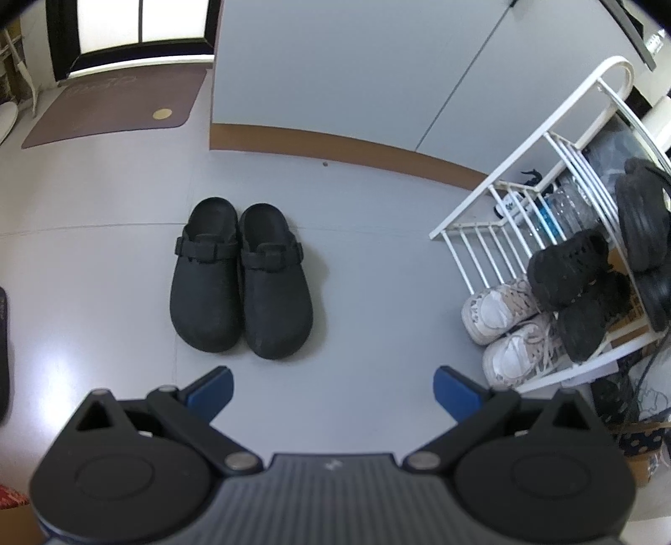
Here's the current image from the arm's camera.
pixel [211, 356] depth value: 460mm
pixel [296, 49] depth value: 428mm
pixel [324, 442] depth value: 459mm
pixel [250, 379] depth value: 466mm
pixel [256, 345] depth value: 453mm
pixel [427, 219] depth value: 743mm
